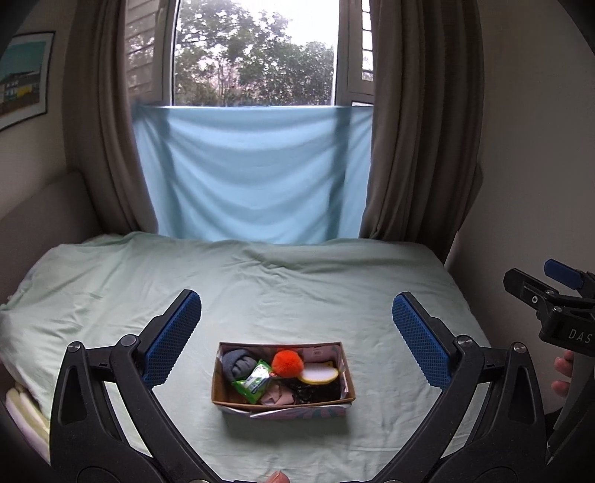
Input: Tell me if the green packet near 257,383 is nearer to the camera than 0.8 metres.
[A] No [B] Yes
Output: [B] Yes
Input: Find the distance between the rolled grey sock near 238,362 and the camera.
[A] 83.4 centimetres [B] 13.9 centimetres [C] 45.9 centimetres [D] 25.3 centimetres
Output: [C] 45.9 centimetres
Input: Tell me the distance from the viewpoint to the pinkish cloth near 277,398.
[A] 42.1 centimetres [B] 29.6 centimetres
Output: [A] 42.1 centimetres
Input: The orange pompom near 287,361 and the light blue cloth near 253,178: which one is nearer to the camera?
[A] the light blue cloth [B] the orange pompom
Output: [B] the orange pompom
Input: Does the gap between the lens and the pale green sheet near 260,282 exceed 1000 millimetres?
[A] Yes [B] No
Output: [B] No
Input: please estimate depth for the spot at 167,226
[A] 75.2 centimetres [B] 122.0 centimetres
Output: [B] 122.0 centimetres
